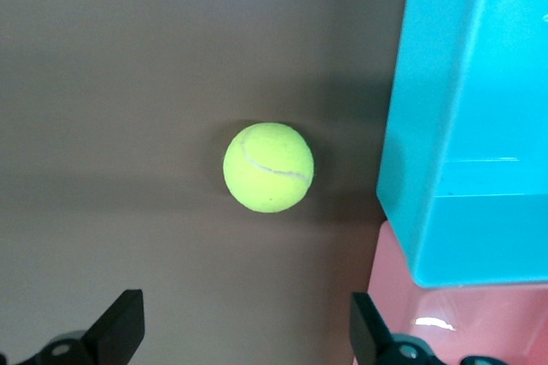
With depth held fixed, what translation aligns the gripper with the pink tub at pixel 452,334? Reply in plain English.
0.22 metres right and 0.15 metres down in the tool frame.
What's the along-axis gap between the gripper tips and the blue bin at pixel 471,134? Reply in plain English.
Still 0.15 metres.
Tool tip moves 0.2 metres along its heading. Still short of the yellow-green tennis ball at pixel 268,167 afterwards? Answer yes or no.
No.
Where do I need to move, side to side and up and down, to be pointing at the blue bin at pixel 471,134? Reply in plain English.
Just 0.19 metres right and 0.08 metres up.
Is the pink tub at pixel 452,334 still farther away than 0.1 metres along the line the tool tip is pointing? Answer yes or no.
Yes.
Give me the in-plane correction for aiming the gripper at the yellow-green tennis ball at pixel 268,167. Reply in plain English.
Go 0.01 metres right and 0.05 metres up.
